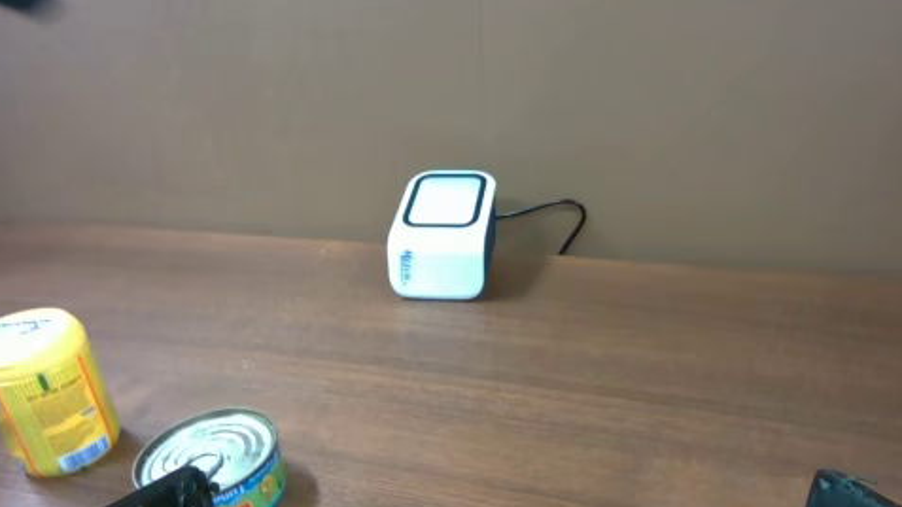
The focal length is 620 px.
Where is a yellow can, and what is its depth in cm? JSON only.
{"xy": [29, 358], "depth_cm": 33.6}
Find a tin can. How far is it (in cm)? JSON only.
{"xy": [222, 443], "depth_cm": 34.0}
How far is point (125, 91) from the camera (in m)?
0.715
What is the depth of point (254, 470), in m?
0.321
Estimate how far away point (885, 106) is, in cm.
53.1
